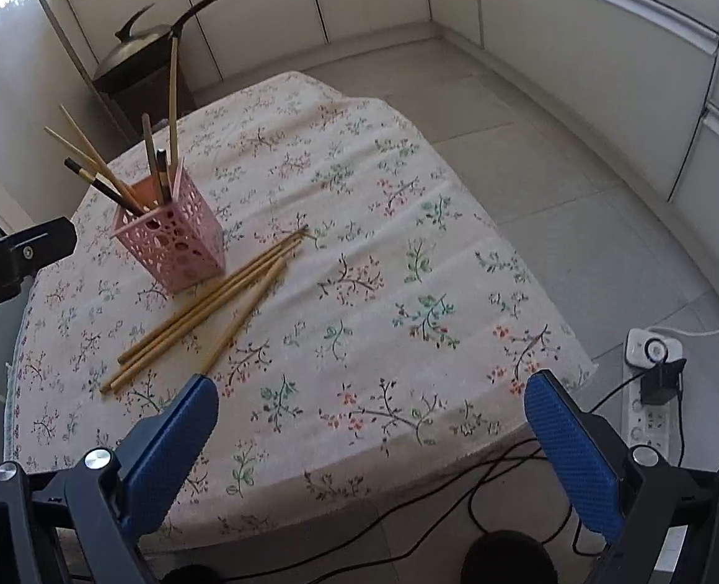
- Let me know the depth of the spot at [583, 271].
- 57.4 cm
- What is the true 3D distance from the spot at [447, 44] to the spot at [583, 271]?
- 108.8 cm
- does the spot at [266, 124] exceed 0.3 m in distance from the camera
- yes
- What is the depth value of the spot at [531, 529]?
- 38.7 cm
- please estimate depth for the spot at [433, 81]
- 102.7 cm
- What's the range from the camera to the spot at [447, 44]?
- 118.8 cm
